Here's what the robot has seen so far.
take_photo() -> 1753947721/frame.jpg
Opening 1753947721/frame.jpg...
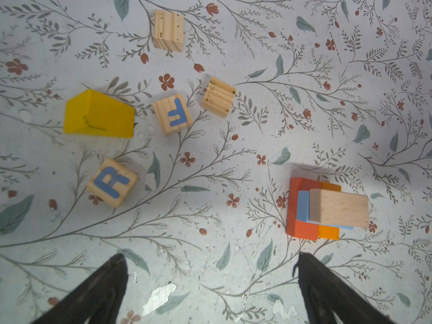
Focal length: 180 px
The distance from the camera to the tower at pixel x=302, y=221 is 0.19 meters.
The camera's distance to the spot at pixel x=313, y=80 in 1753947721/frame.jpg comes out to 0.24 meters.
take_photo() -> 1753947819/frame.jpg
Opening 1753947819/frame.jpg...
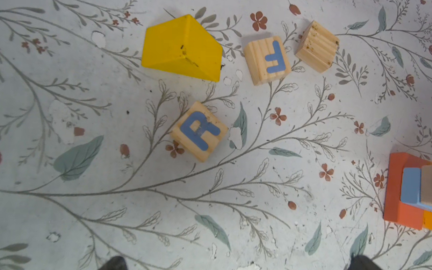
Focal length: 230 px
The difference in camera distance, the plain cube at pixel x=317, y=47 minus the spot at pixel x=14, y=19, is 0.03 meters.
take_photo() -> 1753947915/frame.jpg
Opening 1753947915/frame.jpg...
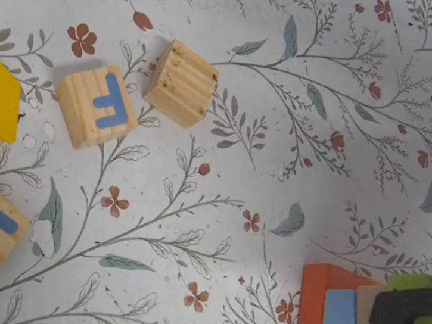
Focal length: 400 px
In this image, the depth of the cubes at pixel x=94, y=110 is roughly 0.19 meters.
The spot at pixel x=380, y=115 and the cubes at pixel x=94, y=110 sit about 0.21 meters from each other.
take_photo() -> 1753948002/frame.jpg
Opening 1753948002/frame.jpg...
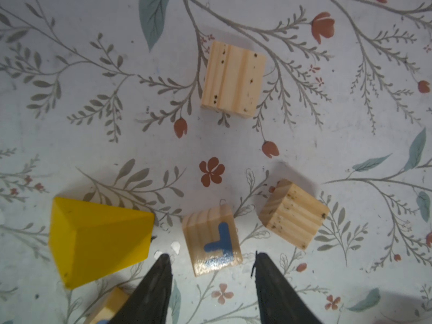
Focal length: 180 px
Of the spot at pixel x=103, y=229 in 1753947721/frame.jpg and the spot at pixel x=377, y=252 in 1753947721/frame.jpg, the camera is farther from the spot at pixel x=377, y=252 in 1753947721/frame.jpg.
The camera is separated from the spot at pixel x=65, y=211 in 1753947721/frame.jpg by 0.16 meters.
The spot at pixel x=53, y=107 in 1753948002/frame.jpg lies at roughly 0.10 meters from the camera.
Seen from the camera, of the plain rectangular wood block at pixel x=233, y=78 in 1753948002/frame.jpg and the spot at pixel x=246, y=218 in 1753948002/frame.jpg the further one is the spot at pixel x=246, y=218 in 1753948002/frame.jpg.
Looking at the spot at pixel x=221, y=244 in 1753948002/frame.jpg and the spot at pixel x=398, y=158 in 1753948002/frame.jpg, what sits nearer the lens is the spot at pixel x=221, y=244 in 1753948002/frame.jpg.
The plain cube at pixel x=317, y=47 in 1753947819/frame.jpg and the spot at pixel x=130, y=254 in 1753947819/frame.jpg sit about 0.21 meters from each other.
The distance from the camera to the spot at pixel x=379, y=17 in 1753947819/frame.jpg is 0.23 meters.
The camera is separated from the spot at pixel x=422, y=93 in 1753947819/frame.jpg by 0.23 meters.
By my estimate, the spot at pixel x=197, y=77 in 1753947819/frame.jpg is 0.19 meters from the camera.
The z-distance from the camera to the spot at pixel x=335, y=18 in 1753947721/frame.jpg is 0.27 meters.
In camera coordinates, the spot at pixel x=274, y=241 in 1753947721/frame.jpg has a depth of 0.20 meters.
